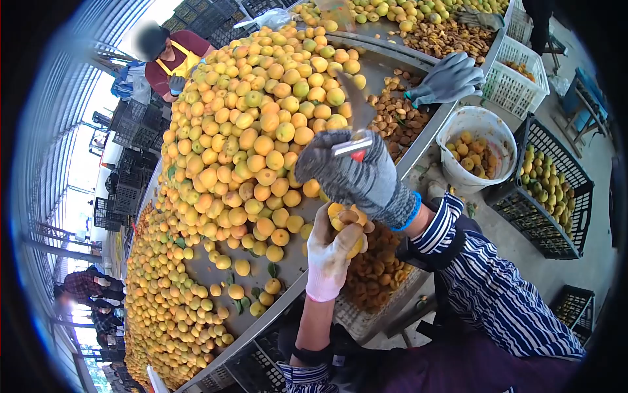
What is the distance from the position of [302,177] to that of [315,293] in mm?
173

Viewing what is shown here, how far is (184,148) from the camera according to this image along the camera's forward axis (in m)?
0.492

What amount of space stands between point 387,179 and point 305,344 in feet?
0.938

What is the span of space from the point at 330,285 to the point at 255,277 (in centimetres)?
34.0

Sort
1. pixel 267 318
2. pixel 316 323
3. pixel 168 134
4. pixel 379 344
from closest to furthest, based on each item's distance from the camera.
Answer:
pixel 316 323, pixel 267 318, pixel 168 134, pixel 379 344

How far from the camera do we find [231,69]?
1.486ft

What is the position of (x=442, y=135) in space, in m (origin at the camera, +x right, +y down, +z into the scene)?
(0.396, -0.218, 0.536)

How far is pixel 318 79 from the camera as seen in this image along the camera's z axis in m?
0.478

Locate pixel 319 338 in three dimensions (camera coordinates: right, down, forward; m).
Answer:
(-0.001, 0.220, 0.271)

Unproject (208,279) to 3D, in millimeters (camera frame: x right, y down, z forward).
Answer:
(-392, 269, 591)

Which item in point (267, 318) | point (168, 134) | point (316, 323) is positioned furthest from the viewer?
point (168, 134)

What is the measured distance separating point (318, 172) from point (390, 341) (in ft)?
2.682

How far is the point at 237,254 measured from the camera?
55.6cm

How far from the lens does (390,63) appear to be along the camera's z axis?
445 mm

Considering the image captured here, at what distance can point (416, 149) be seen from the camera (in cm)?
35.2

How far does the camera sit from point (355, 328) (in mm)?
550

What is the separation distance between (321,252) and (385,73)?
512 millimetres

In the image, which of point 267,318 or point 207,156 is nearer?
point 267,318

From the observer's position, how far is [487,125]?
0.487 meters

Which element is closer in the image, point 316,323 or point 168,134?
point 316,323

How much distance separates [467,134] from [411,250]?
632mm

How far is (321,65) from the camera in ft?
1.482
